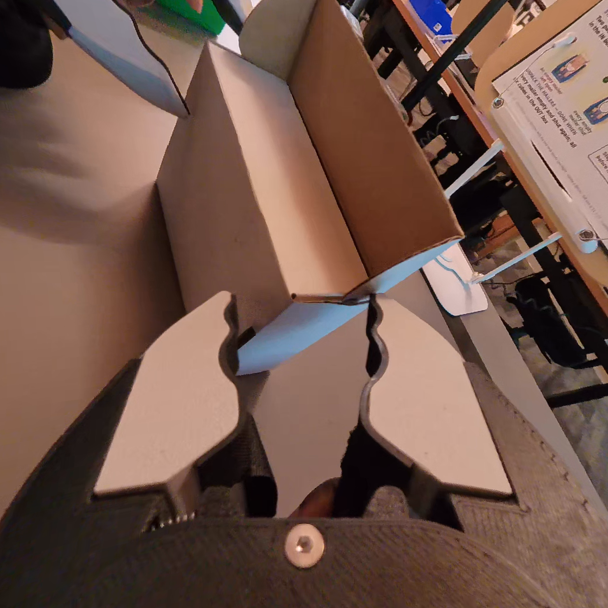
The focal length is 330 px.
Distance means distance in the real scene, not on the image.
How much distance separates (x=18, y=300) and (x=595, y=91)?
1.813 feet

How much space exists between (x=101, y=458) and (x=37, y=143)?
9.01 inches

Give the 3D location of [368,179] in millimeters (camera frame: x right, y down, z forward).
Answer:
(30, -57, 158)

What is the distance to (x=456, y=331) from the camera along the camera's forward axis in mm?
436

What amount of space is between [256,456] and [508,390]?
0.406 metres

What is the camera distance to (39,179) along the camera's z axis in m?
0.198

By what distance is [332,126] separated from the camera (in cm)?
17.5

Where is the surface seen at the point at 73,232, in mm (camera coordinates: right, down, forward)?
(-134, -41, 196)

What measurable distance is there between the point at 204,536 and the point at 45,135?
261 millimetres

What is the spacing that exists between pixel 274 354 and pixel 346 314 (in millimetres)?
54

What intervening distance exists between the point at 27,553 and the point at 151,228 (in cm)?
20.9

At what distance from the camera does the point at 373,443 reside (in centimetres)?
6.9

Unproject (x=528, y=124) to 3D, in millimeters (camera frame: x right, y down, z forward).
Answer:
(265, -211, 402)

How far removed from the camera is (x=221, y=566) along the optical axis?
0.046 metres

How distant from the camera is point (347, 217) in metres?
0.170

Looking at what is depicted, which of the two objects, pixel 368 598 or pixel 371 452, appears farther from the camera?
pixel 371 452

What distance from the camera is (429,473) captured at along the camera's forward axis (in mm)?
63

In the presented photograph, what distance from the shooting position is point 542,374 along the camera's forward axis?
8.672ft

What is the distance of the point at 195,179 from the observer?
0.627 ft
